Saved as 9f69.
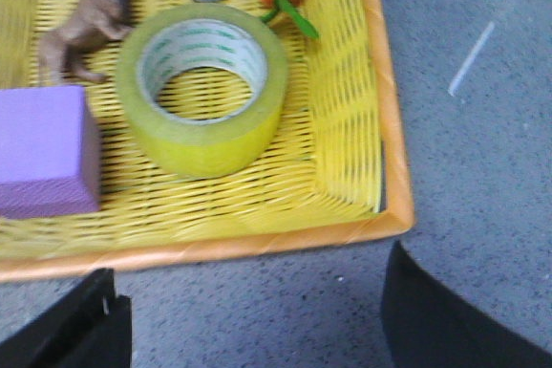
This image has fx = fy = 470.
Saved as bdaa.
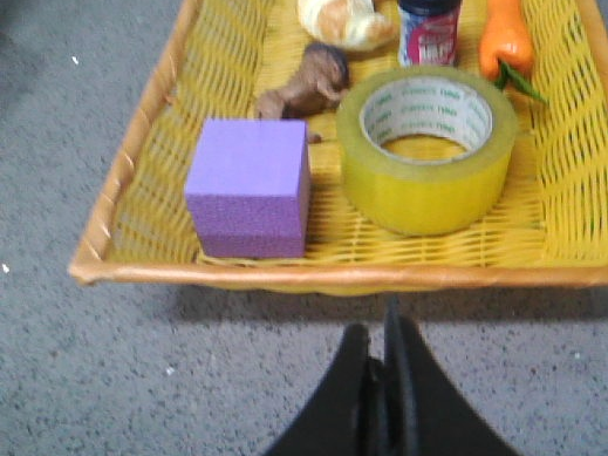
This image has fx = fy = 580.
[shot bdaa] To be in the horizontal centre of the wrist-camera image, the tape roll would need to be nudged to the left.
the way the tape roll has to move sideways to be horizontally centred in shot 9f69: right.
